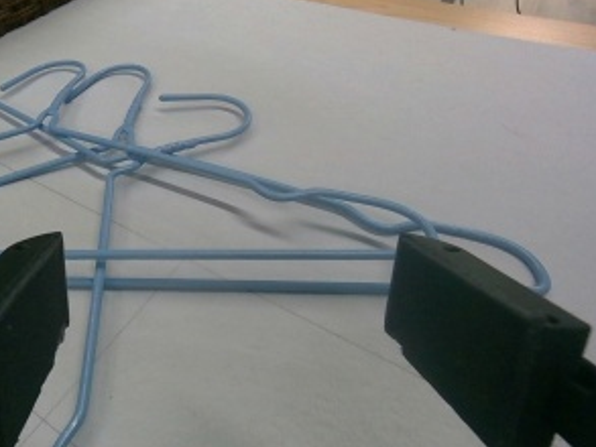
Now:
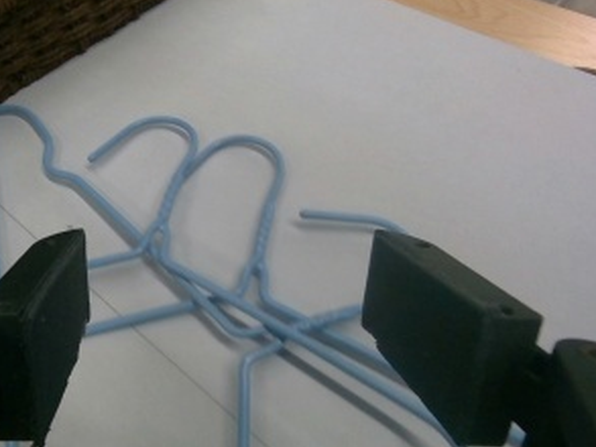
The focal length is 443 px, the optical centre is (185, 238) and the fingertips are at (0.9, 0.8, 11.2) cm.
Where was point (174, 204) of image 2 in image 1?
[65, 106]
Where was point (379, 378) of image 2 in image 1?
[218, 183]
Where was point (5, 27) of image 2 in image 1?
out of view
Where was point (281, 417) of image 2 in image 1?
[141, 212]
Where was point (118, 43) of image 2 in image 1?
[30, 29]
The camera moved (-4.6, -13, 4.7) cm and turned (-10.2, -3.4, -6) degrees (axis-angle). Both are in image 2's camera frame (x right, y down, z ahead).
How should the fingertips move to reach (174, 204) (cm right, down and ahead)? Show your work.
In image 1: (65, 106)
Lens distortion: small
With the camera's turn undone = (65, 106) rotated by (10.2, 3.4, 6) degrees = (104, 5)
Disparity in y = 5 - 204 = -199 px
Pixels from centre = 5 - 238 = -233 px
Depth = (focal length × move down - pixels from centre × move ahead) / disparity = (443 × (-13) - (-233) × 4.7) / (-199) = (-5759 - (-1095.1)) / (-199) = -4663.9 / (-199) = 23.4 cm
Right of the camera = (x - centre x) × depth / focal length = (174 - 185) × 23.4 / 443 = -0.6 cm
Down from the camera = (y - centre y) × depth / focal length = (204 - 238) × 23.4 / 443 = -1.8 cm
Offset = (right, down, depth) - fingertips = (-0.6, -1.8, 23.4) - (0.9, 0.8, 11.2) = (-1.5, -2.6, 12.2) cm
Between the fingers? no
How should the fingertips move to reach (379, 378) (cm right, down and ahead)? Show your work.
In image 1: (218, 183)
Lens distortion: small
With the camera's turn undone = (218, 183) rotated by (10.2, 3.4, 6) degrees = (257, 105)
Disparity in y = 105 - 378 = -273 px
Pixels from centre = 105 - 238 = -133 px
Depth = (focal length × move down - pixels from centre × move ahead) / disparity = (443 × (-13) - (-133) × 4.7) / (-273) = (-5759 - (-625.1)) / (-273) = -5133.9 / (-273) = 18.8 cm
Right of the camera = (x - centre x) × depth / focal length = (379 - 185) × 18.8 / 443 = 8.2 cm
Down from the camera = (y - centre y) × depth / focal length = (378 - 238) × 18.8 / 443 = 5.9 cm
Offset = (right, down, depth) - fingertips = (8.2, 5.9, 18.8) - (0.9, 0.8, 11.2) = (7.3, 5.1, 7.6) cm
Between the fingers? no
